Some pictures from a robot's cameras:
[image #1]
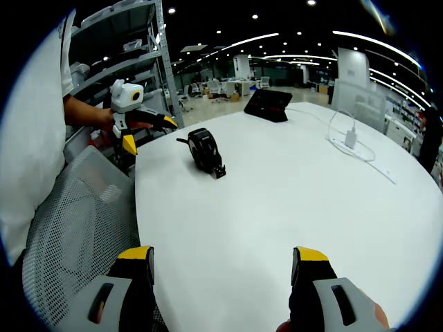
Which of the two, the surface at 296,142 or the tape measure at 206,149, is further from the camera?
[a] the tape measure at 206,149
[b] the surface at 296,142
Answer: [b]
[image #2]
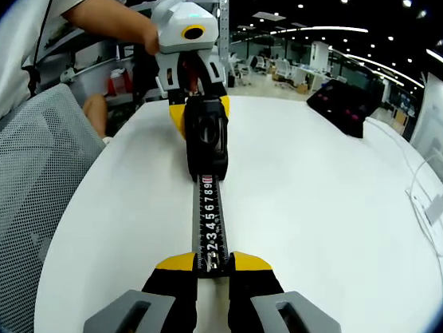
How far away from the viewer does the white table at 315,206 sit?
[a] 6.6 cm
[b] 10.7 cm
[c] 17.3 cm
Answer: [c]
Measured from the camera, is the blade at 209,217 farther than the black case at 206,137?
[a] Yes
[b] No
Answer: [b]
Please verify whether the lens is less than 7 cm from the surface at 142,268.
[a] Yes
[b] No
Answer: [b]
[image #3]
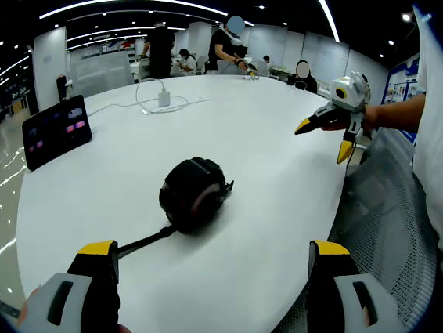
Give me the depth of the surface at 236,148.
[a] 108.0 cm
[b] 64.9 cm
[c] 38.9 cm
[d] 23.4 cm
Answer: [c]
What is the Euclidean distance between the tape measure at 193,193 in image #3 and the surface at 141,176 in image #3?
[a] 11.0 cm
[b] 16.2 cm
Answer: [b]
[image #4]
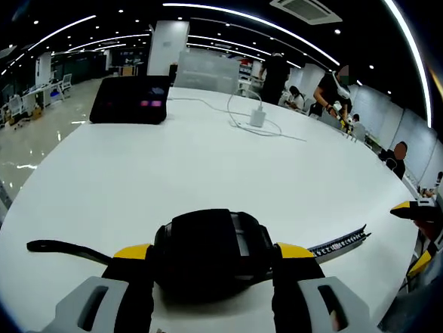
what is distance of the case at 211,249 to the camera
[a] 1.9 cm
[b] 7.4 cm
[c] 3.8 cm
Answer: [b]
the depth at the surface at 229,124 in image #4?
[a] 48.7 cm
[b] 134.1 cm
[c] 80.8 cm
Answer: [a]
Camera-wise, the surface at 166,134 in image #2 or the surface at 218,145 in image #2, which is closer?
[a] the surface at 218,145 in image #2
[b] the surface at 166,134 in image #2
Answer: [a]
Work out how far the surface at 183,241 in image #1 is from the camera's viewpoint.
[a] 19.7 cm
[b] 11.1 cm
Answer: [a]
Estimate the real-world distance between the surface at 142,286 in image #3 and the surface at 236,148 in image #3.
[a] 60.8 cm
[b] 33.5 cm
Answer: [b]
